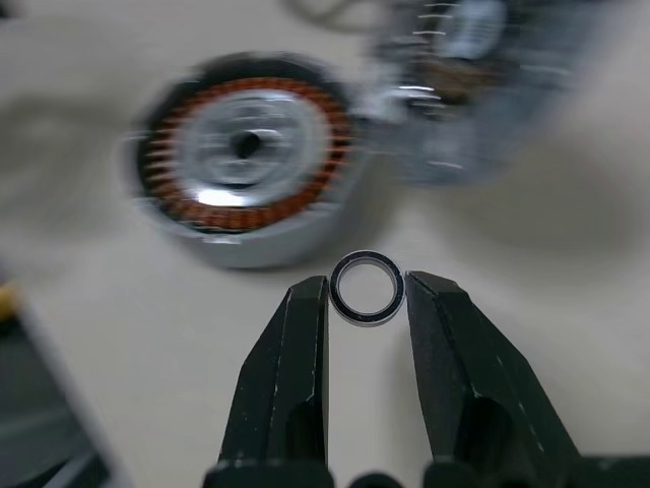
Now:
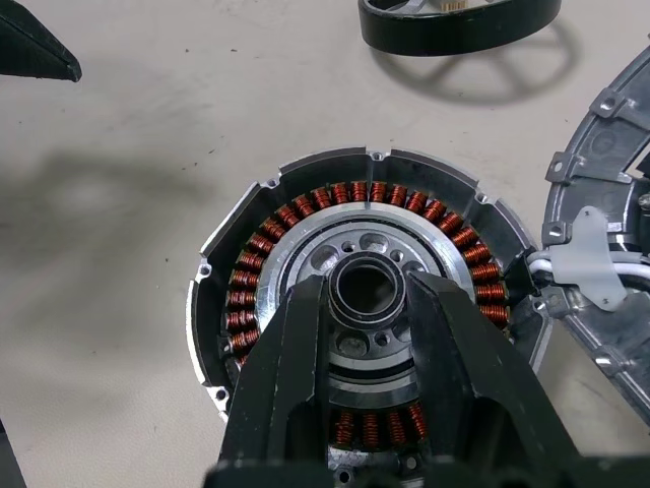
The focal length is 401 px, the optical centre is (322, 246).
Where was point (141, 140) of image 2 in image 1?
[88, 68]
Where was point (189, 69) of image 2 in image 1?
[126, 15]
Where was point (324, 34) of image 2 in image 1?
out of view
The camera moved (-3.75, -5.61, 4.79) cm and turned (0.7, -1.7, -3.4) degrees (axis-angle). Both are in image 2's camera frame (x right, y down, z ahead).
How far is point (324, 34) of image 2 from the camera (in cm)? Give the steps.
Match in image 1: out of view, so can't triangulate
Depth: about 19.4 cm
